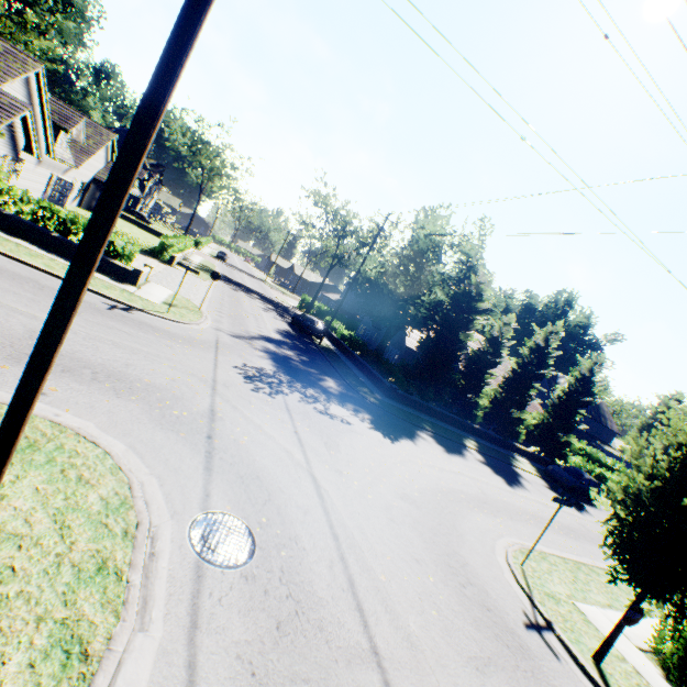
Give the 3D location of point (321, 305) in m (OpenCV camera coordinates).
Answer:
(-3.38, -5.84, 53.55)

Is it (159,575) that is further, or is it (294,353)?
(294,353)

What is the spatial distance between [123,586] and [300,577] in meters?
2.67

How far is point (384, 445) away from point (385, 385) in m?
10.1

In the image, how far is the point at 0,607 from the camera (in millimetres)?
3401

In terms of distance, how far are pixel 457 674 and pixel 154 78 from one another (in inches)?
345

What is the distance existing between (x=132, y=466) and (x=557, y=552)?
1450 cm

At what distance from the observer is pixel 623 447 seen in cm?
826

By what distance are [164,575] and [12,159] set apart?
2853 cm

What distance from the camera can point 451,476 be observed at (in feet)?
48.4

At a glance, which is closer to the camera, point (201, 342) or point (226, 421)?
point (226, 421)

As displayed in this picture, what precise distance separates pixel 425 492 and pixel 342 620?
6.92m

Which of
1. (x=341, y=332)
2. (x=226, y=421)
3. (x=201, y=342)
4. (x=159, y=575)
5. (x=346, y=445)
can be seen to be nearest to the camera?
(x=159, y=575)

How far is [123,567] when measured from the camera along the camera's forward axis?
4.35m

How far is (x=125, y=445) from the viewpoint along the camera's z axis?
21.4 feet

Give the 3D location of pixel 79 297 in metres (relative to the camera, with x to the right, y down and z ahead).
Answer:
(-2.65, -0.46, 3.51)

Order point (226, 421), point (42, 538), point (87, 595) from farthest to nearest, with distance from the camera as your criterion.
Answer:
point (226, 421), point (42, 538), point (87, 595)

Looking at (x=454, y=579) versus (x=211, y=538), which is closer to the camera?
(x=211, y=538)

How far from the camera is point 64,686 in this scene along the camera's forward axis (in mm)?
3124

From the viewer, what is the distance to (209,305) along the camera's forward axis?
22.2 metres

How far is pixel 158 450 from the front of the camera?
22.5 ft

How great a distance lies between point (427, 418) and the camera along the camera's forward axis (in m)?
23.5

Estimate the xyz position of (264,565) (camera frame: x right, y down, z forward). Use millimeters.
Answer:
(-1270, 3555, 5612)
